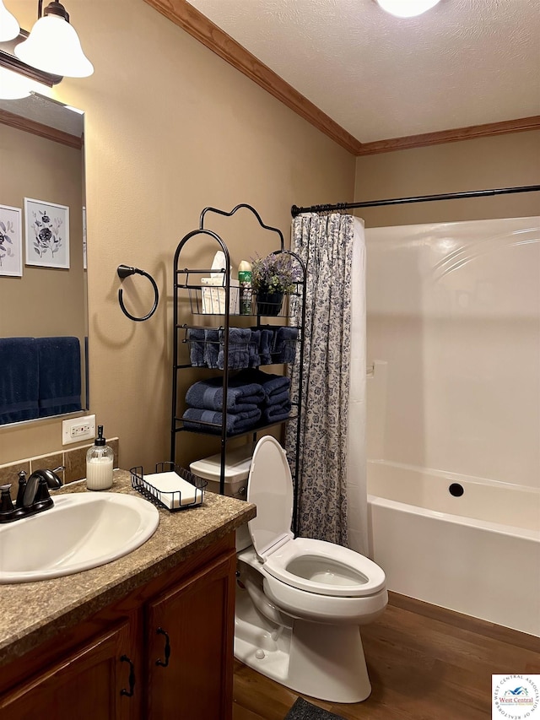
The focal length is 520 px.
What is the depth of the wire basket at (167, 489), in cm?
154.0
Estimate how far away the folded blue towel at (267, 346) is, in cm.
223.8
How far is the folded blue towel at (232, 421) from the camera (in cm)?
204.7
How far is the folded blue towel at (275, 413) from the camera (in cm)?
229.5
